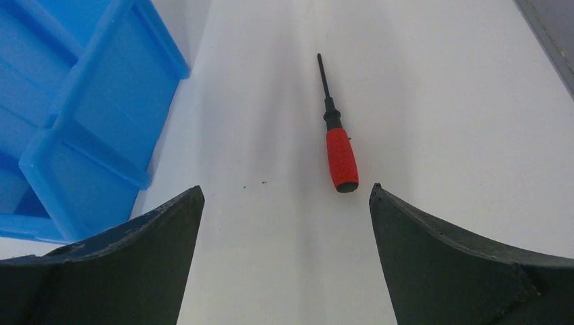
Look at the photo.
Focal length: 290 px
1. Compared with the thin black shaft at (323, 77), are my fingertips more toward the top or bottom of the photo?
The fingertips are closer to the bottom edge than the thin black shaft at (323, 77).
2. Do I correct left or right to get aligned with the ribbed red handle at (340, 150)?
Looks like right.
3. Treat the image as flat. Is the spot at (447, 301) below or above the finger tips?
The spot at (447, 301) appears below the finger tips in the image.
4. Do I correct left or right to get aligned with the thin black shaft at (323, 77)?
Looks like right.
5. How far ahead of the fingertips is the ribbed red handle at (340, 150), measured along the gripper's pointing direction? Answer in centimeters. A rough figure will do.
That'd be 8 cm.
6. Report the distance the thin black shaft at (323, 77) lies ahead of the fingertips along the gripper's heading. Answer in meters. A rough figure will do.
Roughly 0.18 m.
